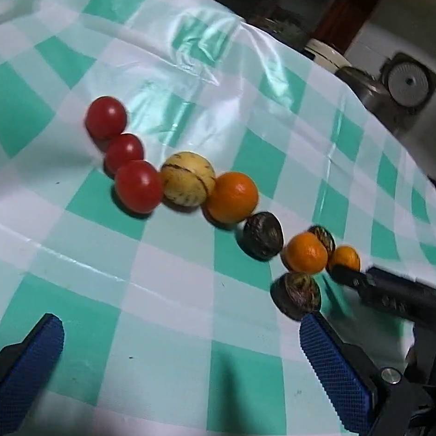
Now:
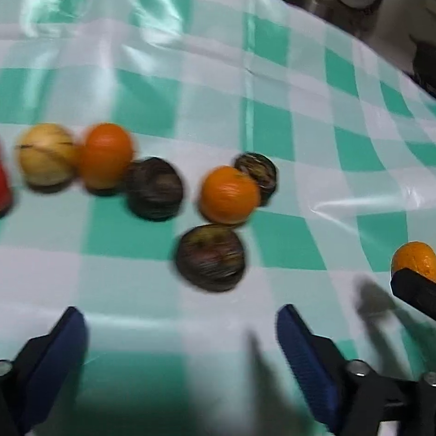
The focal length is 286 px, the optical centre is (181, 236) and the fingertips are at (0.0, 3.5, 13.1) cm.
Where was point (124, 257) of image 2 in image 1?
[242, 282]
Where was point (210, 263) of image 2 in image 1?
[302, 300]
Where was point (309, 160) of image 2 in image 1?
[351, 241]
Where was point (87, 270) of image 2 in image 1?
[219, 286]
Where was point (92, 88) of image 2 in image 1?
[222, 135]
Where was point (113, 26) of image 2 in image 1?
[246, 86]
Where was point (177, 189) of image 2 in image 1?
[279, 241]
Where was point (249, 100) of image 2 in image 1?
[325, 183]
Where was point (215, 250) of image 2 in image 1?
[307, 292]
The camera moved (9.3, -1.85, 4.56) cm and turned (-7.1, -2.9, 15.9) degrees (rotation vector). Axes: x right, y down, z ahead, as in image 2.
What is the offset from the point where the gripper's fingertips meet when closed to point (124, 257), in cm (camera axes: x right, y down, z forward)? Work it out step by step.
In image 1: (242, 282)
Lens distortion: small
With the camera's turn undone = (242, 282) rotated by (7.1, 2.9, -15.9) degrees = (262, 227)
Parallax in x = 262 − 124 = 138 px
Pixels from centre = 262 − 181 = 81 px
Depth = (focal length × move right − pixels from centre × move ahead) ÷ parallax = (286 × 9.3 − 81 × 4.56) ÷ 138 = (2659.8 − 369.36) ÷ 138 = 2290.44 ÷ 138 = 16.6 cm
Right of the camera = (x − centre x) × depth ÷ focal length = (124 − 181) × 16.6 ÷ 286 = -3.3 cm
Down from the camera = (y − centre y) × depth ÷ focal length = (257 − 236) × 16.6 ÷ 286 = 1.2 cm
Offset = (right, down, depth) − fingertips = (-3.3, 1.2, 16.6) − (0.0, 3.5, 13.1) = (-3.3, -2.3, 3.5) cm
Between the fingers? no
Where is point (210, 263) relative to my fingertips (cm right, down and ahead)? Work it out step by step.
In image 1: (302, 300)
Lens distortion: too large to triangulate
Depth ≈ 15.2 cm
Right of the camera = (x − centre x) × depth ÷ focal length = (210 − 181) × 15.2 ÷ 286 = 1.5 cm
Down from the camera = (y − centre y) × depth ÷ focal length = (263 − 236) × 15.2 ÷ 286 = 1.4 cm
Offset = (right, down, depth) − fingertips = (1.5, 1.4, 15.2) − (0.0, 3.5, 13.1) = (1.5, -2.1, 2.1) cm
Between the fingers? no
